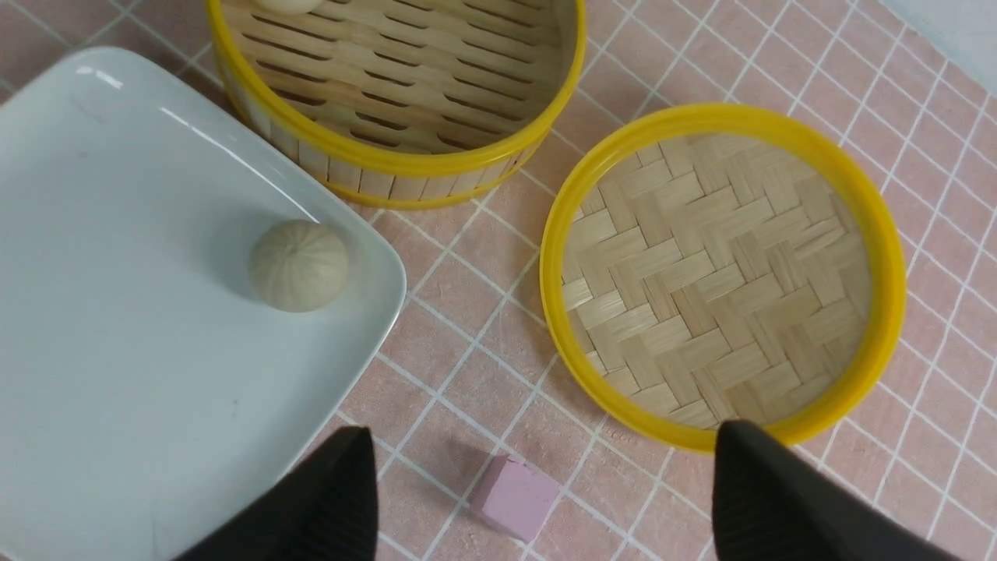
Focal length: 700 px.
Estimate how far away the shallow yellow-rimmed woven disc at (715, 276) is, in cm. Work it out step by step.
Physical size ≈ 22.3 cm
Opposite edges: (543, 293), (902, 258)
Apparent size = √((902 - 543)² + (293 - 258)²) = 361 px
Distance = focal length · physical size / apparent size = 700 · 22.3 / 361 = 43.2 cm
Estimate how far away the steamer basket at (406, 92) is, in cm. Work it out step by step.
Physical size ≈ 19.4 cm
Opposite edges: (234, 104), (565, 104)
Apparent size = 565 - 234 = 331 px
Distance = focal length · physical size / apparent size = 700 · 19.4 / 331 = 41.0 cm
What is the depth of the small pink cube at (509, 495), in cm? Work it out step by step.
Physical size ≈ 4.3 cm
Opposite edges: (480, 481), (547, 514)
Apparent size = √((547 - 480)² + (514 - 481)²) = 75 px
Distance = focal length · physical size / apparent size = 700 · 4.3 / 75 = 40.1 cm
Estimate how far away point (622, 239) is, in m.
0.47
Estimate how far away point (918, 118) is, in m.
0.59
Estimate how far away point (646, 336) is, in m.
0.46
